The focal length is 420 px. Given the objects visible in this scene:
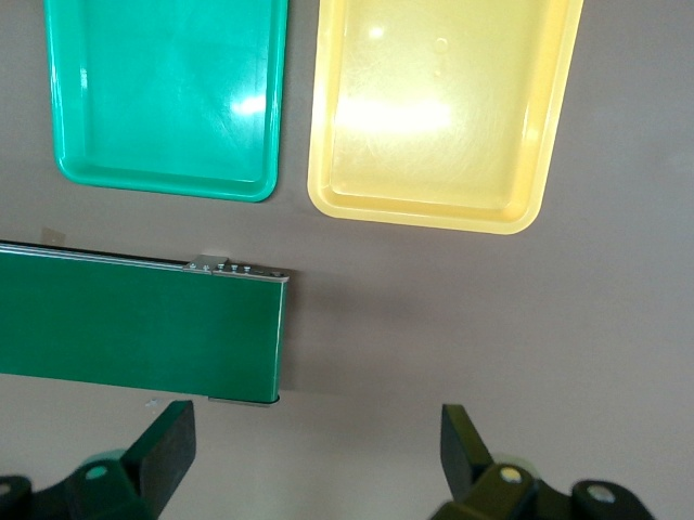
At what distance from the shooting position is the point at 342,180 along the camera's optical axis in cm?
49.7

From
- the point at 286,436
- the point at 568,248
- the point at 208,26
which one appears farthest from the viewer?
the point at 286,436

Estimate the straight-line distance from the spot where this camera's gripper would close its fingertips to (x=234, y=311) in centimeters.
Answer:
32.5

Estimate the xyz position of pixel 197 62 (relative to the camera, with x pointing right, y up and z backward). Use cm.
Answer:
(-17.0, 22.4, -46.7)

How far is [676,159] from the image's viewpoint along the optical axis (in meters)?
0.484

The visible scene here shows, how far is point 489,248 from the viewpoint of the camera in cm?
51.4

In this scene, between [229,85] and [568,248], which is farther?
[568,248]

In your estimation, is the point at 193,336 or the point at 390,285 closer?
the point at 193,336

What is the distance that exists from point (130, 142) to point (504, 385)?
1.843 feet

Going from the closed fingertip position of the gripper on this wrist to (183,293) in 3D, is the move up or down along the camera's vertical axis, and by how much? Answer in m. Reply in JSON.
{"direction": "up", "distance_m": 0.025}

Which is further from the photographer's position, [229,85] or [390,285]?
[390,285]

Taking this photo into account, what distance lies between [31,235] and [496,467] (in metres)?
0.606

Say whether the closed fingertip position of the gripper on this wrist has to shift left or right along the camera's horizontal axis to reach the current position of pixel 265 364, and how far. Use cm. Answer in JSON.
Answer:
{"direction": "left", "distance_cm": 8.7}

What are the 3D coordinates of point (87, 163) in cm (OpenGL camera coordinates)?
(-31.1, 11.7, -49.3)

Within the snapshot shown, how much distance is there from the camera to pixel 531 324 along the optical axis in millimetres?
539

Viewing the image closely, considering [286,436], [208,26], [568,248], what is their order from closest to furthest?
[208,26]
[568,248]
[286,436]

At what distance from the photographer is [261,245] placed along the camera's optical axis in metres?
0.518

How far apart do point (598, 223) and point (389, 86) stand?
0.299 meters

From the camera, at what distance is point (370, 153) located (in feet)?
1.601

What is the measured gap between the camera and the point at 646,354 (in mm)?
547

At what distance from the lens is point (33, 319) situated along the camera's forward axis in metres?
0.471

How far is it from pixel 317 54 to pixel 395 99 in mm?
98

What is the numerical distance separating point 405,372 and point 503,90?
36.5cm

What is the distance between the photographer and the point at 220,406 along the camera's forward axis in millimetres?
577

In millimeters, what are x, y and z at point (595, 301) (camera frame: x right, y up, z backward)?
(313, -51, -530)

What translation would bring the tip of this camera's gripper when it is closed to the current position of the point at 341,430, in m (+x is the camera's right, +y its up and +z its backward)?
(-0.002, -0.176, -0.419)

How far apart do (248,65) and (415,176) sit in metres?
0.226
